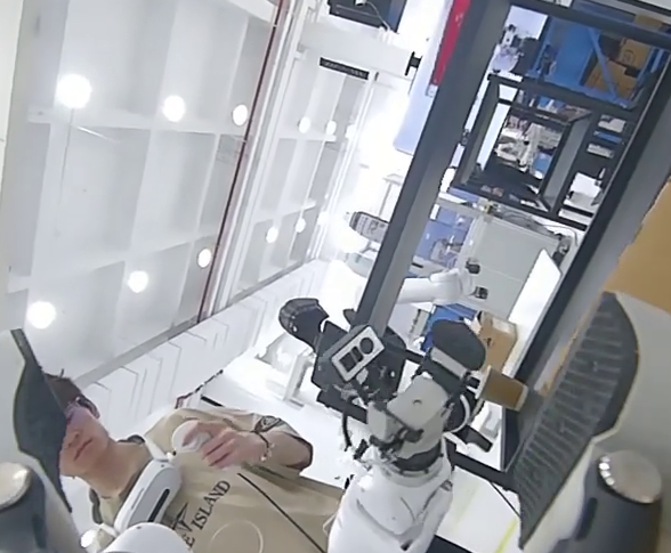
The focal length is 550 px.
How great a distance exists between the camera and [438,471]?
0.57m

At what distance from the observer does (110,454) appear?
3.519 feet

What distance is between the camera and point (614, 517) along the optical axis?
2.81 inches

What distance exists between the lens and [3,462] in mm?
88

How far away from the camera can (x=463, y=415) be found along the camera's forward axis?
53.4cm

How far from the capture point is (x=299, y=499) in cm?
101.0
